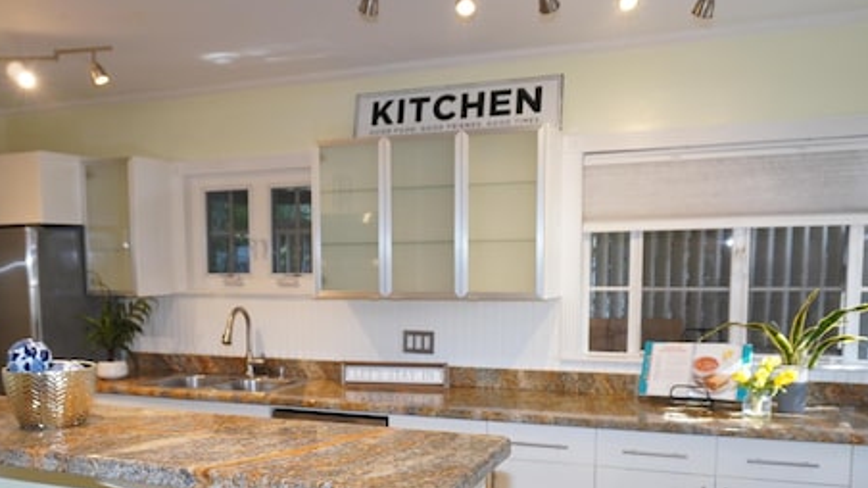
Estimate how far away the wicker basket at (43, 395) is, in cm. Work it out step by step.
Edge pixels: (4, 389), (96, 389)
True size ≈ 21.5 cm
Apparent size = 96 − 4 = 92 px
Focal length ≈ 800 px
Depth = focal length × true size / apparent size = 800 × 21.5 / 92 = 187.0 cm
